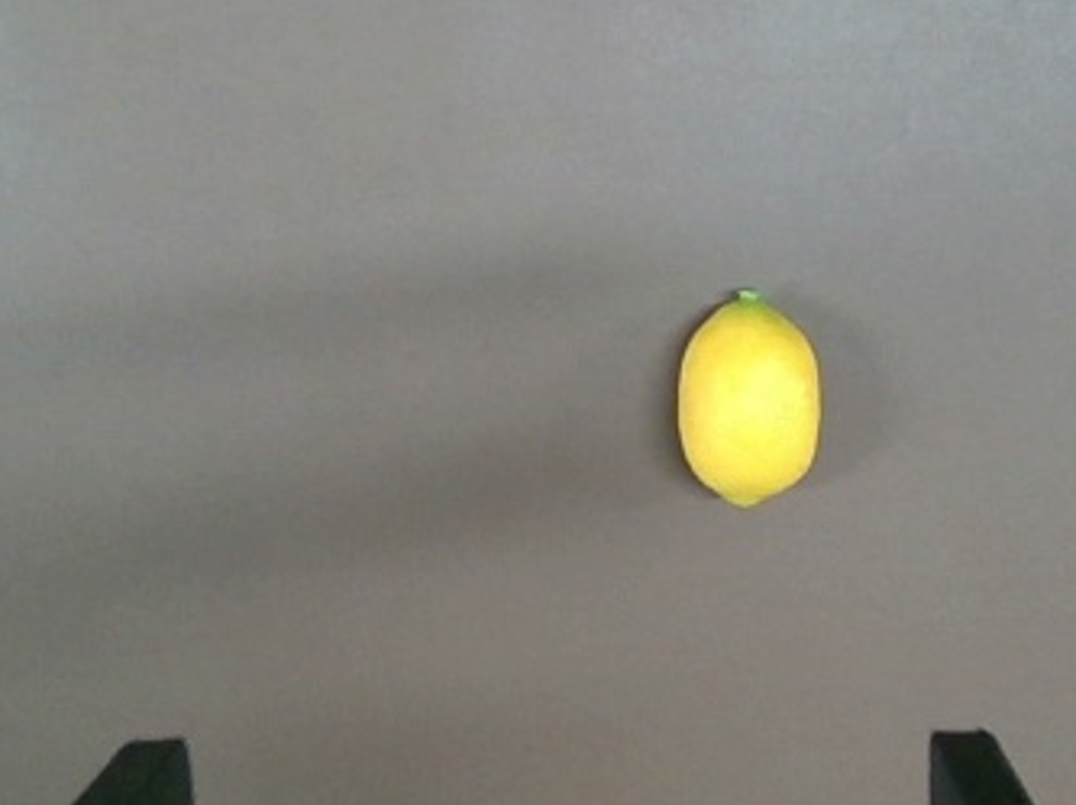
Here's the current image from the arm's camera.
**Question:** Where should a text box go to avoid covering the lemon, left or right?
**Answer:** left

**Question:** To tow the lemon toward the nearer side edge of the picture, do you pull it right?
**Answer:** yes

